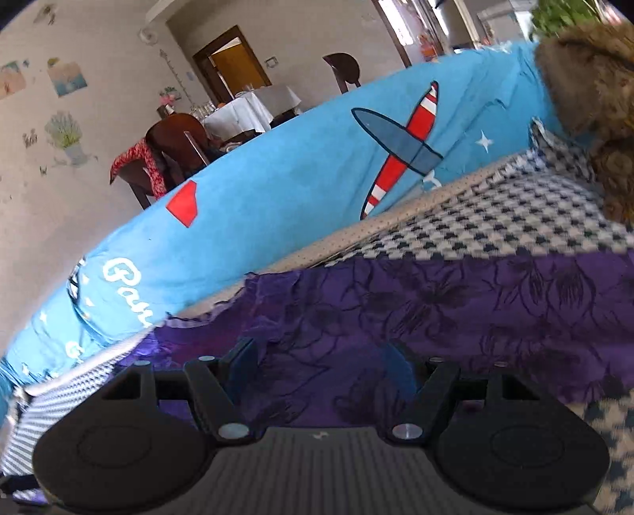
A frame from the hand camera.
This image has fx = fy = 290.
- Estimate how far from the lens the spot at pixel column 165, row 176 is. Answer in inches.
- about 54 inches
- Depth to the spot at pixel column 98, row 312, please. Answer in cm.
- about 44 centimeters
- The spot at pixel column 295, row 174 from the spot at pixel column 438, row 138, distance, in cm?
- about 19 centimeters
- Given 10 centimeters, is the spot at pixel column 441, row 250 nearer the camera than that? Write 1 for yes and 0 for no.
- 0
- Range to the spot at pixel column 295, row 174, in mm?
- about 359 millimeters
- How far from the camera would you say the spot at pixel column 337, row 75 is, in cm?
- about 192 centimeters
